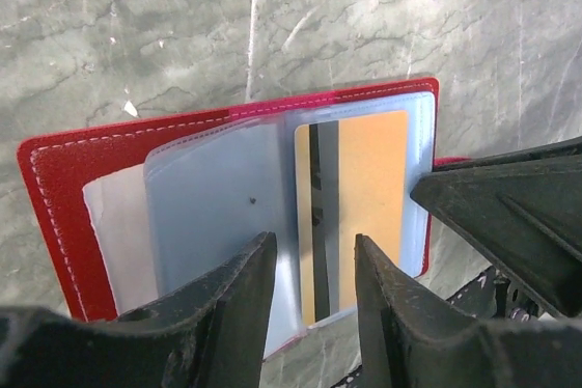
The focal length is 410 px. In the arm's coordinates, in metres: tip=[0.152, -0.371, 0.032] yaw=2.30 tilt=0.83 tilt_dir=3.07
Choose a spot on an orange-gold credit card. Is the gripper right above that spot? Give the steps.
Orange-gold credit card: pixel (349, 159)
Spot straight below the gripper: (312, 234)
Offset right in the image: about 0.016 m
Offset up in the image: about 0.029 m
Image right, in the arm's axes = (cos(yaw), sin(yaw)) = (cos(2.30), sin(2.30)) = (-0.666, 0.746)
Image up, in the arm's axes = (-sin(yaw), cos(yaw)) = (-0.746, -0.666)
Move = offset right * image right + offset up * image up = 0.016 * (-0.666, 0.746) + 0.029 * (-0.746, -0.666) = (-0.032, -0.007) m
New position = tip + move = (0.152, -0.371) + (-0.032, -0.007) = (0.120, -0.378) m
Distance to move = sqrt((-0.032)^2 + (-0.007)^2) = 0.033 m
Lined up (within 0.02 m)? 0.033 >= 0.02, so no
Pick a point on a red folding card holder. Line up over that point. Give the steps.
Red folding card holder: pixel (58, 162)
Spot straight below the gripper: (312, 234)
Offset right in the image: about -0.077 m
Offset up in the image: about 0.040 m
Image right, in the arm's axes = (cos(yaw), sin(yaw)) = (cos(2.30), sin(2.30)) = (-0.666, 0.746)
Image up, in the arm's axes = (-sin(yaw), cos(yaw)) = (-0.746, -0.666)
Move = offset right * image right + offset up * image up = -0.077 * (-0.666, 0.746) + 0.040 * (-0.746, -0.666) = (0.021, -0.084) m
New position = tip + move = (0.152, -0.371) + (0.021, -0.084) = (0.173, -0.455) m
Distance to move = sqrt(0.021^2 + (-0.084)^2) = 0.087 m
Already lined up (within 0.02 m)? 0.087 >= 0.02, so no
